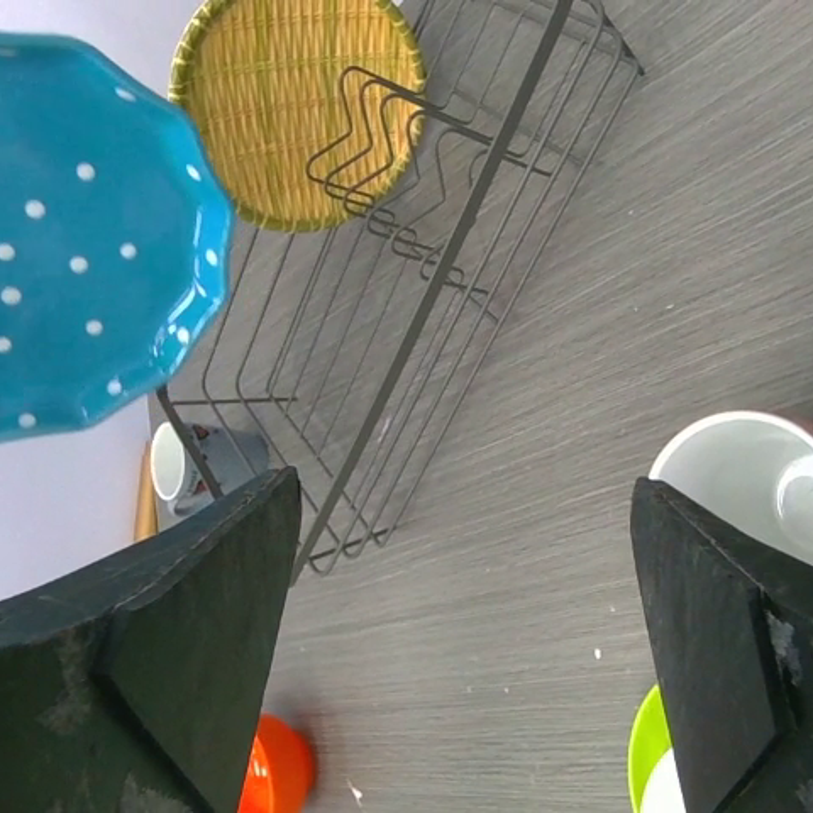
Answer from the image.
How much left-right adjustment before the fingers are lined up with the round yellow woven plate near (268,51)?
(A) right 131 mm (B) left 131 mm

B

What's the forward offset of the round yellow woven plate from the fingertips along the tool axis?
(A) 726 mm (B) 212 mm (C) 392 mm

C

